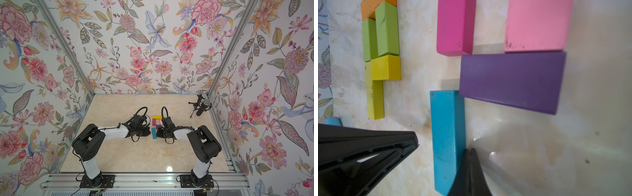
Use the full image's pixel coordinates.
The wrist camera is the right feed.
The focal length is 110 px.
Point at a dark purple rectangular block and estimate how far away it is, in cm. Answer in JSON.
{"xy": [511, 81], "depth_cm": 6.5}
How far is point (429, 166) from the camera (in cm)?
13.2
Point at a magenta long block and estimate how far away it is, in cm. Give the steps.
Location: (453, 25)
Edge pixels: (437, 27), (474, 28)
Size in the image = √((474 − 437)² + (28 − 27)²) = 37 px
Real size ≈ 3.1 cm
Depth = focal length × real size / size in the image = 110 × 3.1 / 37 = 9.2 cm
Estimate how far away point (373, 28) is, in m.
0.17
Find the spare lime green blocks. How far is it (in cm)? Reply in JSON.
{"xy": [387, 28], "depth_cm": 14.1}
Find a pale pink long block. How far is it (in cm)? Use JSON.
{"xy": [537, 25], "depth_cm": 5.7}
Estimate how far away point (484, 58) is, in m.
0.07
